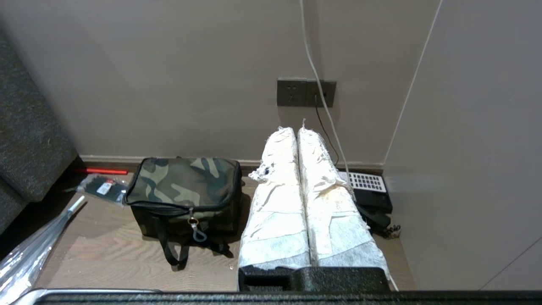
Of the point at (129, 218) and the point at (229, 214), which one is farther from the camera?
the point at (129, 218)
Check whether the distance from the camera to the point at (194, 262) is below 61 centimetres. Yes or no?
no
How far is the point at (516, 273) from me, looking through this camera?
44 centimetres
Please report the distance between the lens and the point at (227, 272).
79 centimetres
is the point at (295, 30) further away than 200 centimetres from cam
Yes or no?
no
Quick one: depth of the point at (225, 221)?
81 centimetres
